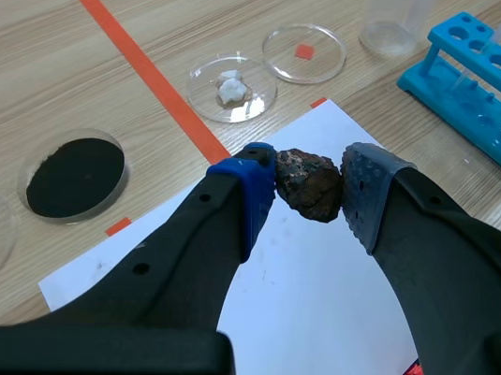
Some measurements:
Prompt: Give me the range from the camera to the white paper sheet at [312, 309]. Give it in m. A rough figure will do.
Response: about 0.27 m

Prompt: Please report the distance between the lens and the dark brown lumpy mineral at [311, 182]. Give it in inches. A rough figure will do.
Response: about 5 in

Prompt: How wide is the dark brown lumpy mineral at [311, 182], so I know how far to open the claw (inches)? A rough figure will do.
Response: about 1 in

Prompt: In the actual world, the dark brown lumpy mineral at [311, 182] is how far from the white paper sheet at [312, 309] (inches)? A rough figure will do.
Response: about 6 in

